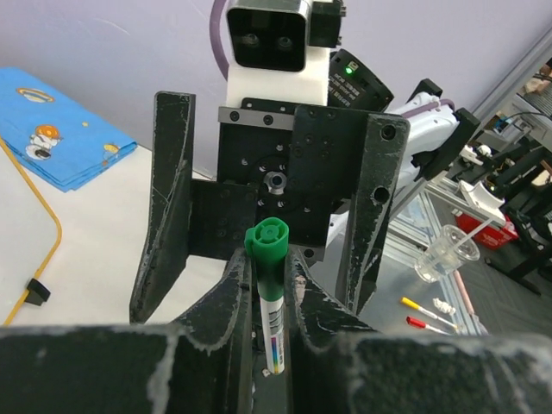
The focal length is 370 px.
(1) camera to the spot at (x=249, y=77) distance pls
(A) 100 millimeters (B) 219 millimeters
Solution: B
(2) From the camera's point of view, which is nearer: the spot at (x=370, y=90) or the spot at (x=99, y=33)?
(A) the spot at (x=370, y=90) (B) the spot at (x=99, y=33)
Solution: A
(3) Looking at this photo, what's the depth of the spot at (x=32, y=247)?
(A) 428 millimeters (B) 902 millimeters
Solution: A
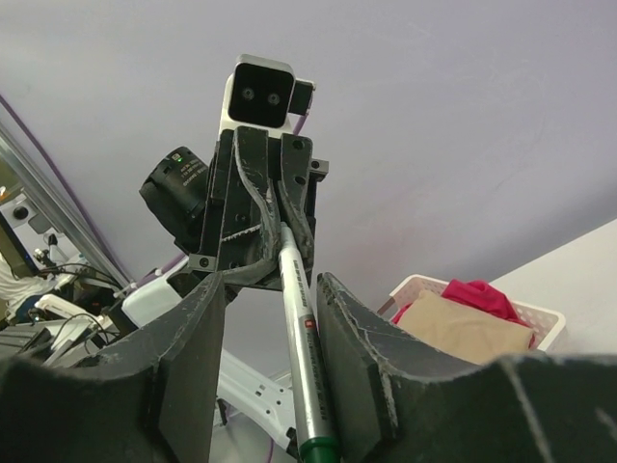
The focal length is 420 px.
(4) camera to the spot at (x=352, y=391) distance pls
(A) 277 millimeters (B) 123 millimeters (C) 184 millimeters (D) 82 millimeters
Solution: D
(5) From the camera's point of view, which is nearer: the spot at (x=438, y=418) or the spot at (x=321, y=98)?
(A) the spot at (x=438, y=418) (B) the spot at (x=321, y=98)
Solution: A
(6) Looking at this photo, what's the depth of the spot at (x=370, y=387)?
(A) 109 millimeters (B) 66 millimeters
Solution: B
